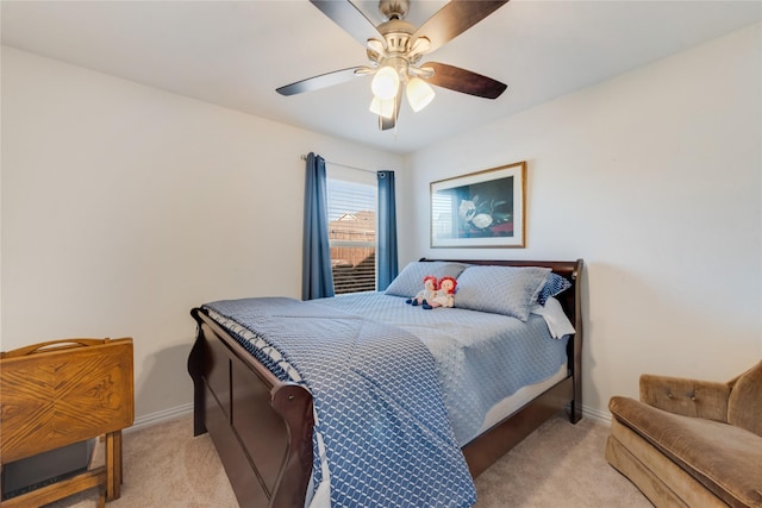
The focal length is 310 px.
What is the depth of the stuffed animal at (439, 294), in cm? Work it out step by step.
Opposite edges: (422, 304), (454, 304)
Actual span ≈ 24.6 cm
Span in pixels = 454 - 422 = 32 px
Depth = focal length × actual span / span in pixels = 310 × 24.6 / 32 = 238.3 cm
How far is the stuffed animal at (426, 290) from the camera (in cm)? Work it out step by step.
Opposite edges: (435, 276), (413, 305)
Actual span ≈ 29.3 cm
Span in pixels = √((435 - 413)² + (305 - 276)²) = 36 px
Depth = focal length × actual span / span in pixels = 310 × 29.3 / 36 = 252.3 cm
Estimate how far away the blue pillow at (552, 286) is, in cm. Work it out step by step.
Opposite edges: (536, 301), (567, 279)
Actual span ≈ 26.0 cm
Span in pixels = √((567 - 536)² + (301 - 279)²) = 38 px
Depth = focal length × actual span / span in pixels = 310 × 26.0 / 38 = 212.1 cm
